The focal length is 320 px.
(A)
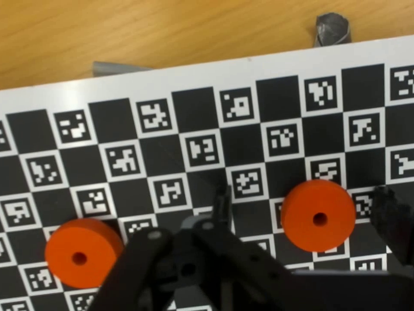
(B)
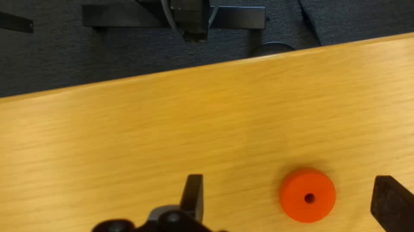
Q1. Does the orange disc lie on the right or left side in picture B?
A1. Right.

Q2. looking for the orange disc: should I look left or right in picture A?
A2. Right.

